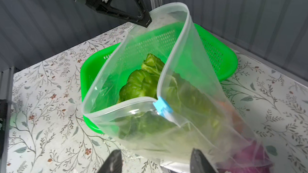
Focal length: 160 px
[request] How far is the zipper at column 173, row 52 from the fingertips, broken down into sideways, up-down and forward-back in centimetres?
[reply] I'd say 1.7 centimetres right, 3.3 centimetres up and 7.5 centimetres forward.
